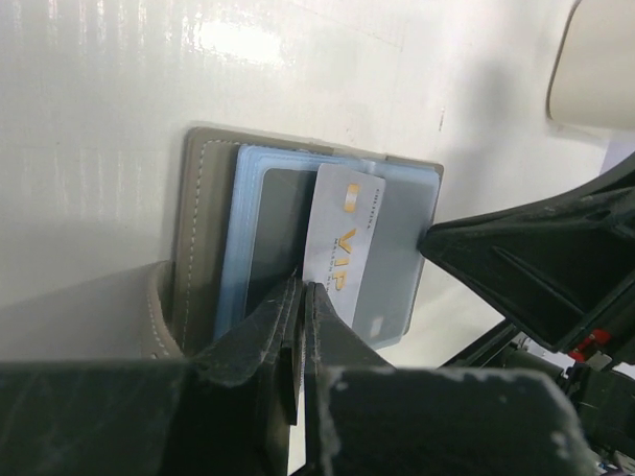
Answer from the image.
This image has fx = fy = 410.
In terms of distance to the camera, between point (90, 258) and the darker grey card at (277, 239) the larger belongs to the darker grey card at (277, 239).
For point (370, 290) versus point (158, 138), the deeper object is point (370, 290).
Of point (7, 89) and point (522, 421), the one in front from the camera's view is point (522, 421).
